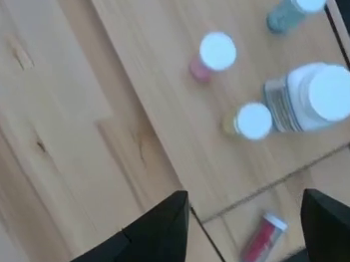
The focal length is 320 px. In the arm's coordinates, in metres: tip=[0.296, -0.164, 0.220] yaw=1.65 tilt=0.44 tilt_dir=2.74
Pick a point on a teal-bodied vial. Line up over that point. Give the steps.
Teal-bodied vial: pixel (295, 2)
Going straight down, the gripper lands at: (183, 175)
Error right in the image ~ 0.076 m
Error up in the image ~ 0.132 m
Image right, in the arm's axes = (cos(yaw), sin(yaw)) = (cos(1.65), sin(1.65)) = (-0.079, 0.997)
Image up, in the arm's axes = (-sin(yaw), cos(yaw)) = (-0.997, -0.079)
Move = error right * image right + error up * image up = 0.076 * (-0.079, 0.997) + 0.132 * (-0.997, -0.079) = (-0.138, 0.065) m
Target = tip + move = (0.296, -0.164) + (-0.138, 0.065) = (0.158, -0.099) m
Distance to move = sqrt((-0.138)**2 + 0.065**2) = 0.153 m
Lined up before the move (within 0.02 m)? 0.153 >= 0.02, so no
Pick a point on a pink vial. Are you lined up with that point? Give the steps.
Pink vial: pixel (213, 55)
Going straight down, the gripper lands at: (183, 175)
Error right in the image ~ 0.013 m
Error up in the image ~ 0.087 m
Image right, in the arm's axes = (cos(yaw), sin(yaw)) = (cos(1.65), sin(1.65)) = (-0.079, 0.997)
Image up, in the arm's axes = (-sin(yaw), cos(yaw)) = (-0.997, -0.079)
Move = error right * image right + error up * image up = 0.013 * (-0.079, 0.997) + 0.087 * (-0.997, -0.079) = (-0.088, 0.006) m
Target = tip + move = (0.296, -0.164) + (-0.088, 0.006) = (0.208, -0.158) m
Distance to move = sqrt((-0.088)**2 + 0.006**2) = 0.088 m
Lined up (within 0.02 m)? 0.088 >= 0.02, so no
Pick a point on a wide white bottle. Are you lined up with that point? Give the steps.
Wide white bottle: pixel (311, 100)
Going straight down, the gripper lands at: (183, 175)
Error right in the image ~ 0.078 m
Error up in the image ~ 0.056 m
Image right, in the arm's axes = (cos(yaw), sin(yaw)) = (cos(1.65), sin(1.65)) = (-0.079, 0.997)
Image up, in the arm's axes = (-sin(yaw), cos(yaw)) = (-0.997, -0.079)
Move = error right * image right + error up * image up = 0.078 * (-0.079, 0.997) + 0.056 * (-0.997, -0.079) = (-0.062, 0.073) m
Target = tip + move = (0.296, -0.164) + (-0.062, 0.073) = (0.234, -0.091) m
Distance to move = sqrt((-0.062)**2 + 0.073**2) = 0.096 m
Lined up (within 0.02 m)? 0.096 >= 0.02, so no
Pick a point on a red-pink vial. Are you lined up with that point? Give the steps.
Red-pink vial: pixel (263, 239)
Going straight down, the gripper lands at: (183, 175)
Error right in the image ~ 0.089 m
Error up in the image ~ -0.069 m
Image right, in the arm's axes = (cos(yaw), sin(yaw)) = (cos(1.65), sin(1.65)) = (-0.079, 0.997)
Image up, in the arm's axes = (-sin(yaw), cos(yaw)) = (-0.997, -0.079)
Move = error right * image right + error up * image up = 0.089 * (-0.079, 0.997) + (-0.069) * (-0.997, -0.079) = (0.062, 0.094) m
Target = tip + move = (0.296, -0.164) + (0.062, 0.094) = (0.358, -0.070) m
Distance to move = sqrt(0.062**2 + 0.094**2) = 0.113 m
Lined up (within 0.02 m)? 0.113 >= 0.02, so no
